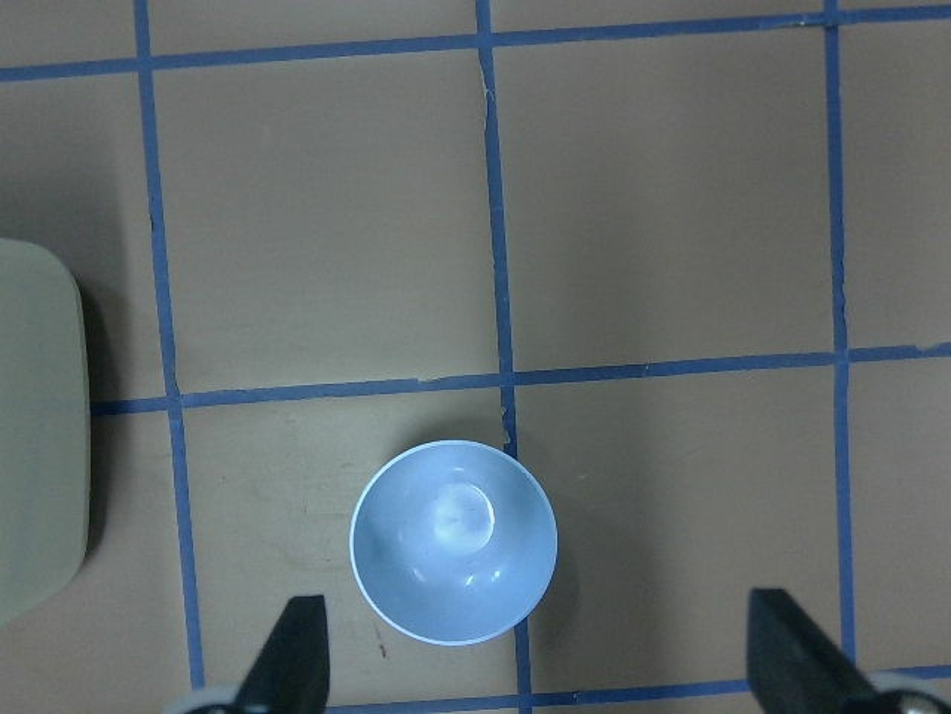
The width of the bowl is 138 mm.
